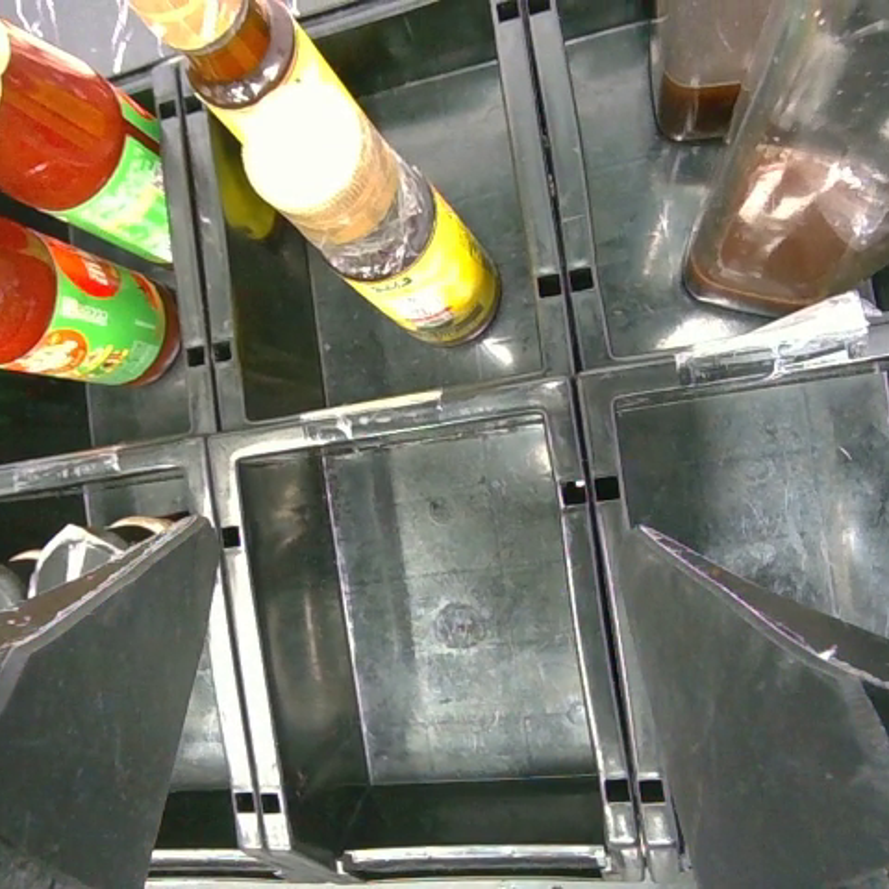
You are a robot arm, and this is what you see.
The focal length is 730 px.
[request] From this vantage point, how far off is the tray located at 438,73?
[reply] approx. 306 millimetres
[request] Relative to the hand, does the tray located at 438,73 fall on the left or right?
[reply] right
